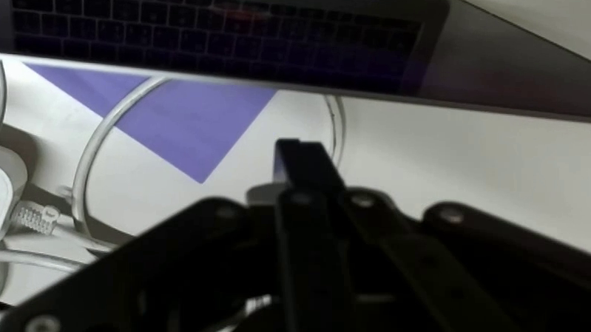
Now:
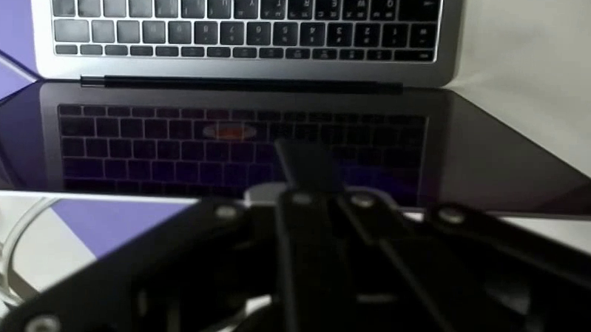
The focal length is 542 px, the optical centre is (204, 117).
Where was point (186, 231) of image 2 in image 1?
on the gripper
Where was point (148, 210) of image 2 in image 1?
[229, 97]
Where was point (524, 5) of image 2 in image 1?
out of view
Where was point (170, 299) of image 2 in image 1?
on the gripper
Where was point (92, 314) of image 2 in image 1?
on the gripper
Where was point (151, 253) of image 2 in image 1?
on the gripper
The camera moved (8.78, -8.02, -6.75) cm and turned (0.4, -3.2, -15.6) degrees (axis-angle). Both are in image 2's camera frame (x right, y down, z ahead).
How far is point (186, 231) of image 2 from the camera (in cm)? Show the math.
Same point in image 1: it moves with the camera, so can't triangulate
Depth by eye ~ 11.3 cm
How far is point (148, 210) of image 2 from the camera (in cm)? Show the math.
Same point in image 1: (229, 97)
Lens distortion: small
With the camera's turn undone = (229, 97) rotated by (-0.4, 3.2, 15.6) degrees = (263, 112)
Disparity in x = 263 - 148 = 115 px
Pixels from centre = 263 - 204 = 59 px
Depth = (focal length * move right - pixels from centre * move ahead) / disparity = (542 * 8.78 - 59 * (-6.75)) / 115 = (4758.76 - (-398.25)) / 115 = 5157.01 / 115 = 44.8 cm
